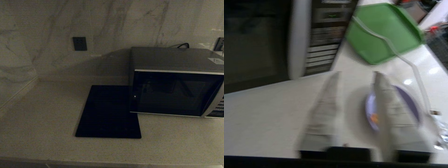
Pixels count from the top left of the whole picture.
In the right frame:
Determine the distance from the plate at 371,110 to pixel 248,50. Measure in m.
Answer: 0.353 metres.
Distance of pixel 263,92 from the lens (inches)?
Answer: 15.9 inches.
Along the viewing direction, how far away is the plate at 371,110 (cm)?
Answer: 46.2 centimetres.
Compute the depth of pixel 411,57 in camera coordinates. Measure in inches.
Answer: 25.0 inches.
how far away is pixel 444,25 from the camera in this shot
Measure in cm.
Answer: 100.2 centimetres.
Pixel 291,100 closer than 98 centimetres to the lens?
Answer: Yes.
